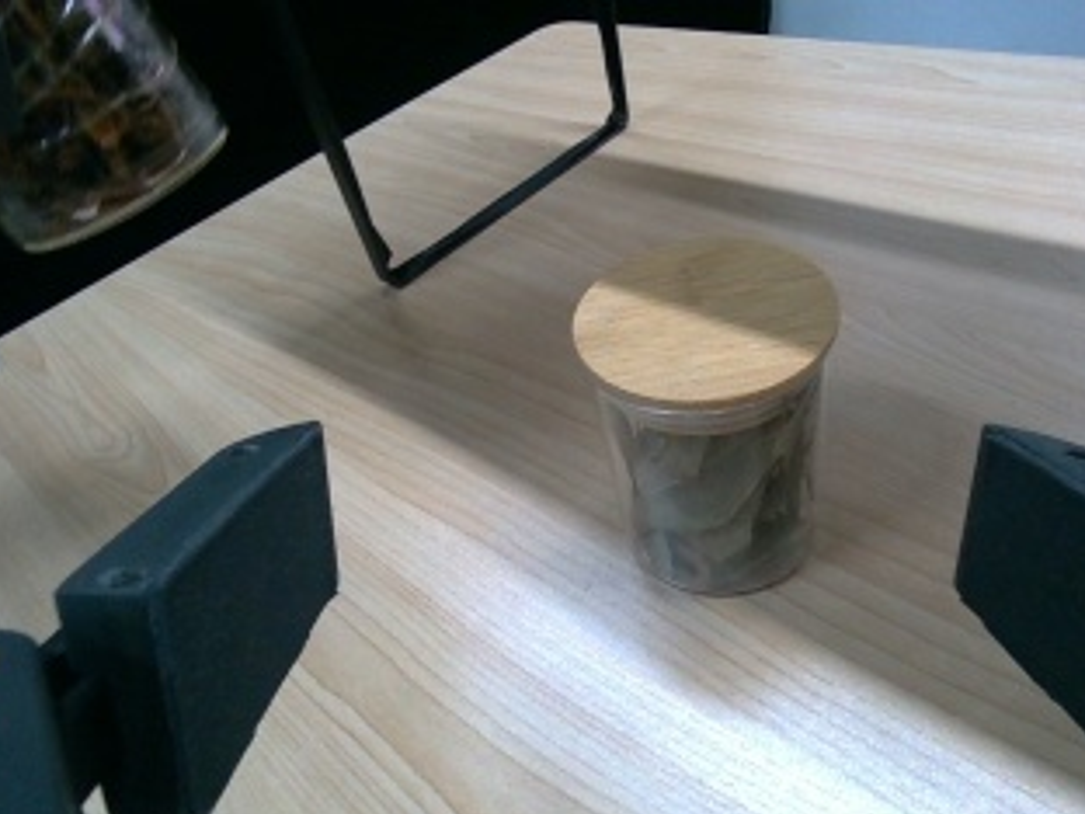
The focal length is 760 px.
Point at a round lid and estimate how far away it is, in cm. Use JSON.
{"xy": [707, 325], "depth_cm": 18.9}
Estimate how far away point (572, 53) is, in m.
0.600
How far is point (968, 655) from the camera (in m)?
0.203
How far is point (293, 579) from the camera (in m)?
0.088
